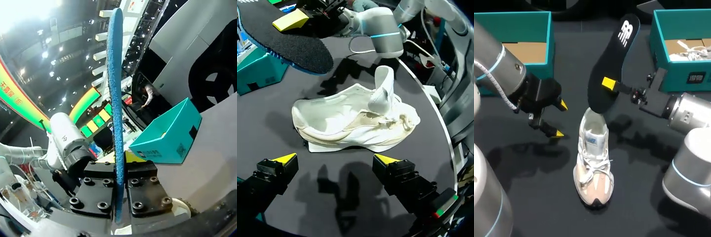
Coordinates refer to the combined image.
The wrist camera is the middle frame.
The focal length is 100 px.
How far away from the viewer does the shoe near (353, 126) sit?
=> 16.1 centimeters
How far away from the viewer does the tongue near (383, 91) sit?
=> 12.0 centimeters
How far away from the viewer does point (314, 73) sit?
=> 9.1 centimeters
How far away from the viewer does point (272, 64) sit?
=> 26.0 centimeters
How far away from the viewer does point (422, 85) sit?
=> 41.9 centimeters
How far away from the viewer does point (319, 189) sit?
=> 17.7 centimeters
